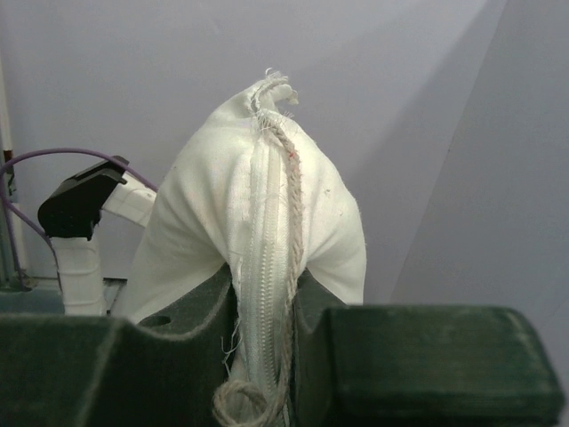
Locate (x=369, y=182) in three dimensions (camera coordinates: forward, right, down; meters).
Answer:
(0.910, 0.219, -0.088)

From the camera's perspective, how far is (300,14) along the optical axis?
0.72 meters

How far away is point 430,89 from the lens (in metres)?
0.82

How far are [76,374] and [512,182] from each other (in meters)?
0.85

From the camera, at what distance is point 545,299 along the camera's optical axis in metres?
0.62

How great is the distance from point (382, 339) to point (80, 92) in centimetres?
86.7

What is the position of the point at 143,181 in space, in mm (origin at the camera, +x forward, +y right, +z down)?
(536, -217, -55)

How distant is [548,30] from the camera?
2.223 ft

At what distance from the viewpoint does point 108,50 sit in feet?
2.30

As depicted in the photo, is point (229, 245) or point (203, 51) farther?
point (203, 51)

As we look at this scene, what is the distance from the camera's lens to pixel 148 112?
2.505ft

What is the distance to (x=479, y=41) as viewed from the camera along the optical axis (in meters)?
0.79

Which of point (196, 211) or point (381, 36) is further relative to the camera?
point (381, 36)

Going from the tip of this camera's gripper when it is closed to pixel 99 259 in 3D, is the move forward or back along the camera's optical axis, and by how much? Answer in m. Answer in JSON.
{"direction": "forward", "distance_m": 0.411}

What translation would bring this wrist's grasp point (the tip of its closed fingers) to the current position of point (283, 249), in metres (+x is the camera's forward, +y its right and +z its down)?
(-0.039, 0.007, -0.006)

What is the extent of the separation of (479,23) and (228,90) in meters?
0.58

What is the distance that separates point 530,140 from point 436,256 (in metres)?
0.35

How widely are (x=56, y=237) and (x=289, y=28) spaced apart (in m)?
0.59

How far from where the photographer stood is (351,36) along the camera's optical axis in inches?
29.50

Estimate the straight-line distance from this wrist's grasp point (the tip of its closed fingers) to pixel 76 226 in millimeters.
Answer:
446

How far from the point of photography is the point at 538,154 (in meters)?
0.67

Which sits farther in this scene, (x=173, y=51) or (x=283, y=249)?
(x=173, y=51)

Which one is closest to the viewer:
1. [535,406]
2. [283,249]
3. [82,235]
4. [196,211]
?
[535,406]

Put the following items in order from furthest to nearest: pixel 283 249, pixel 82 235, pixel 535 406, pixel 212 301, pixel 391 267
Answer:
pixel 391 267
pixel 82 235
pixel 283 249
pixel 212 301
pixel 535 406

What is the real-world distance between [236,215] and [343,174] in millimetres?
800

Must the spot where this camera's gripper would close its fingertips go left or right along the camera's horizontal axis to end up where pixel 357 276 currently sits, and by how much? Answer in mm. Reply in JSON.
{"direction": "right", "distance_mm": 43}

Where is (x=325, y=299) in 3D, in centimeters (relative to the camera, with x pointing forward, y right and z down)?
(8.9, 1.0, 2.1)
